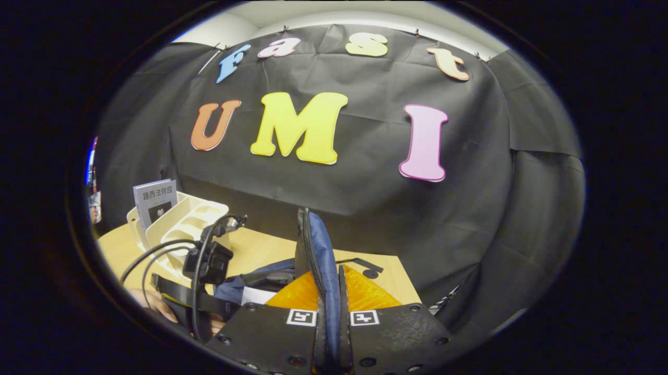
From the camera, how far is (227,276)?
373mm

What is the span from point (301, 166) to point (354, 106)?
0.303 m

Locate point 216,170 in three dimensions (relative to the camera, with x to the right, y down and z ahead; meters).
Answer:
(-0.507, -0.166, 0.629)

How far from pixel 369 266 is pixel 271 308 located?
55.0cm

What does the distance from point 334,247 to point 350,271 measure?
0.530 m

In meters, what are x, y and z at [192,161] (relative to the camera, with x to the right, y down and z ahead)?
(-0.709, -0.247, 0.645)

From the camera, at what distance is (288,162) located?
0.578m

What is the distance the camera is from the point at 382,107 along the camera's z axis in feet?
1.569

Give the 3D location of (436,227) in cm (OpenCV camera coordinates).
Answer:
(38.9, 10.1, 53.7)

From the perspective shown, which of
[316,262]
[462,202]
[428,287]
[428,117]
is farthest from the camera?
[428,287]

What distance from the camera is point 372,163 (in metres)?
0.514

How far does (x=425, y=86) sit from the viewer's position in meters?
0.417

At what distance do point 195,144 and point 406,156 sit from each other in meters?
0.966

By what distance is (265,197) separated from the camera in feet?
1.958

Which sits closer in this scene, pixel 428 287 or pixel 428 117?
pixel 428 117

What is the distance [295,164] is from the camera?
0.575 meters

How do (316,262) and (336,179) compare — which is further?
(336,179)

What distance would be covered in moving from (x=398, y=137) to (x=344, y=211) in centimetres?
32.3

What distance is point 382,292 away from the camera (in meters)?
0.091

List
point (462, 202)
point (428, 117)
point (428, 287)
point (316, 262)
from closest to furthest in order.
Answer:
point (316, 262) < point (428, 117) < point (462, 202) < point (428, 287)

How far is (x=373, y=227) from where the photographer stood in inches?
22.82

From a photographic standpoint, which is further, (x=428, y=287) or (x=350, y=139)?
(x=428, y=287)

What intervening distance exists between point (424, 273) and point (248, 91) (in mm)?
1207
